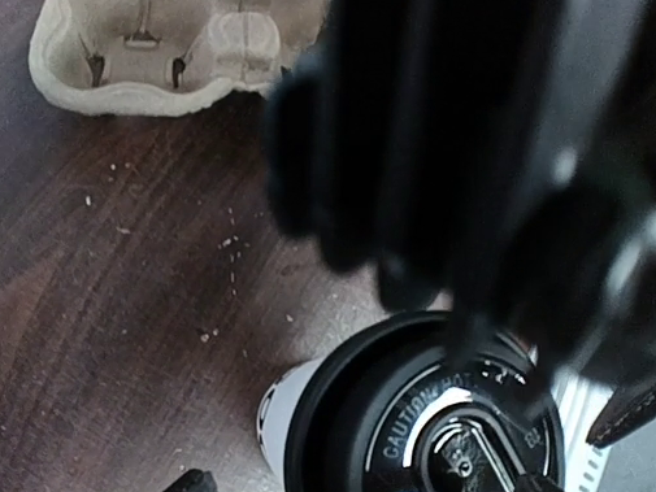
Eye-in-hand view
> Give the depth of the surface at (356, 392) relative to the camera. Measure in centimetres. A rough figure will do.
11 cm
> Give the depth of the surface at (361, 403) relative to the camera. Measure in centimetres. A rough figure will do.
11 cm
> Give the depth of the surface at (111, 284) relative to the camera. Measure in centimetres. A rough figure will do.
19 cm
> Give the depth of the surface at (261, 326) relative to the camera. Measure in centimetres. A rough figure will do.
21 cm
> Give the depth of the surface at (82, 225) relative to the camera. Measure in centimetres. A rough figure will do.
19 cm
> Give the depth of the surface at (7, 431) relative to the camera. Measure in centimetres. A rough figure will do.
15 cm
